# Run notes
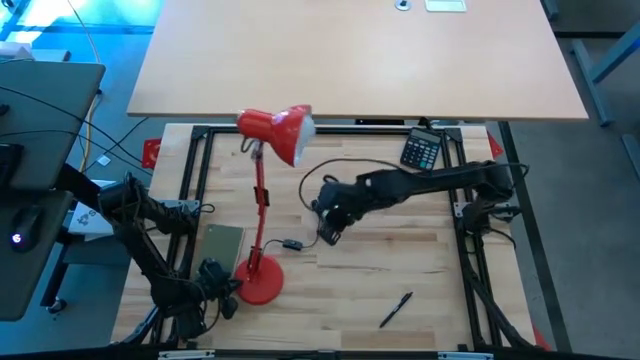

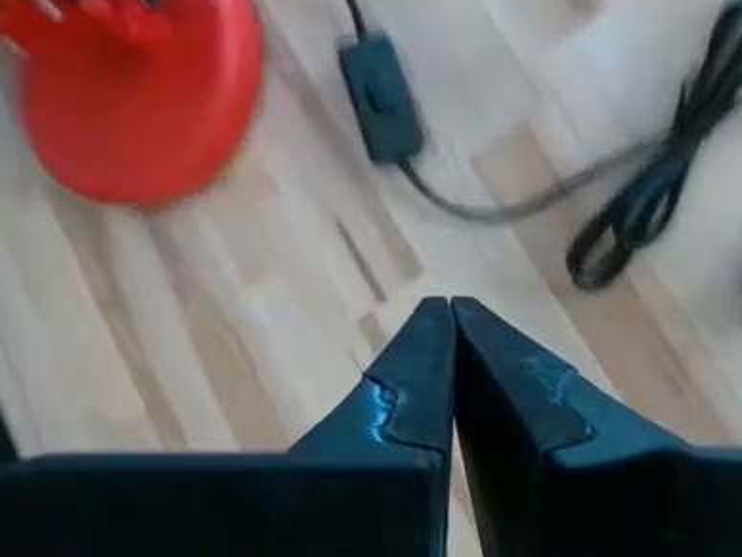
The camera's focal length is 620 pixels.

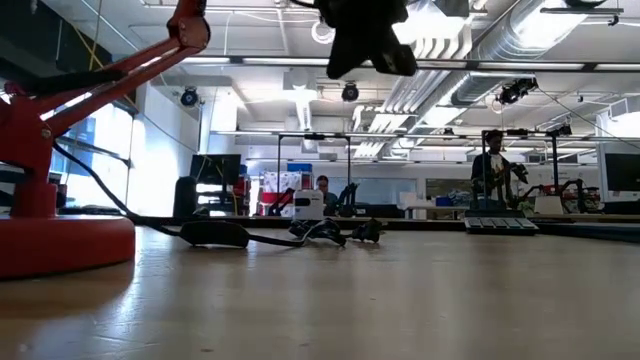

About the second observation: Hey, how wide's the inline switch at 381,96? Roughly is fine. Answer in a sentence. I'd estimate 3 centimetres.
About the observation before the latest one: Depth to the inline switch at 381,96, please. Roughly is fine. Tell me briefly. About 28 centimetres from the camera.
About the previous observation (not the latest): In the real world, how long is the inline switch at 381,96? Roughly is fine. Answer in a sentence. That's around 7 centimetres.
